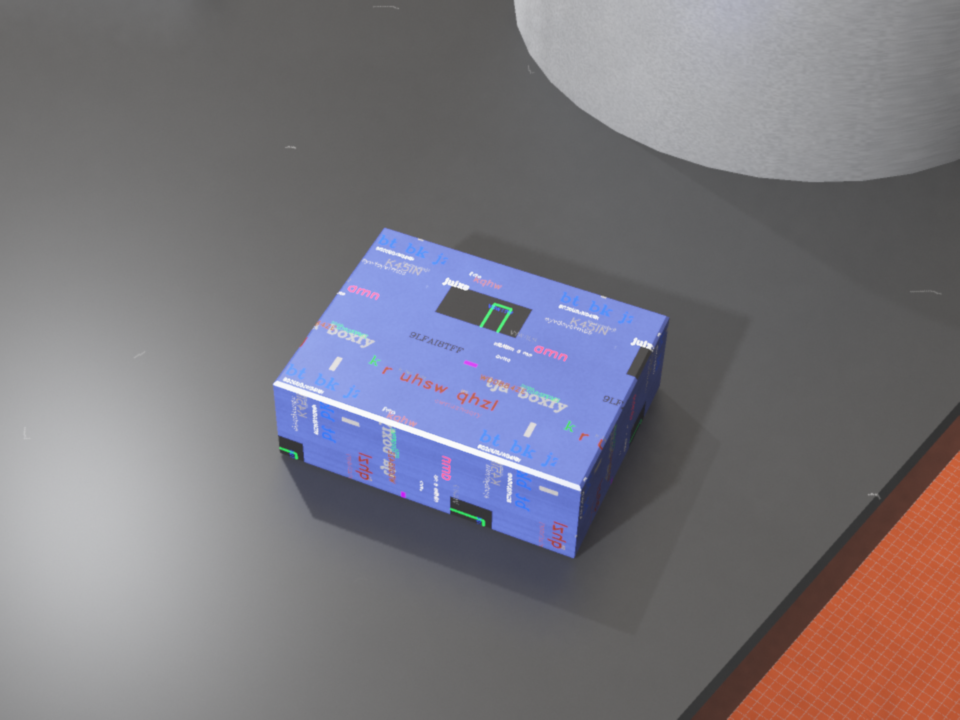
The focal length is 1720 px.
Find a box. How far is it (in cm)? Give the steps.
Pixel: (473, 389)
Endpoints: (314, 328), (631, 441)
Span in the image = sqrt((631 - 314)^2 + (441 - 328)^2) = 337 px
Real span ≈ 9.1 cm
Distance from the camera = focal length * real span / span in the image = 1720 * 9.1 / 337 = 46.4 cm
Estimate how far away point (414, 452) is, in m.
0.444
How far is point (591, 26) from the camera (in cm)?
54.9
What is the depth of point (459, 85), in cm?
58.4
